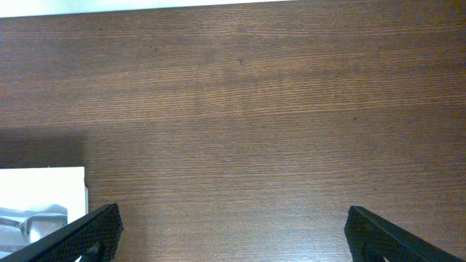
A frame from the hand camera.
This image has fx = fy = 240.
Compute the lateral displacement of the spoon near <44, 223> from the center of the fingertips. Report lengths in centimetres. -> left: 22.4
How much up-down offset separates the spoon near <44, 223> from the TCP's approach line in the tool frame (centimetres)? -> down: 14.7
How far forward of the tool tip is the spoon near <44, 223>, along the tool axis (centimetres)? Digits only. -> 13.6
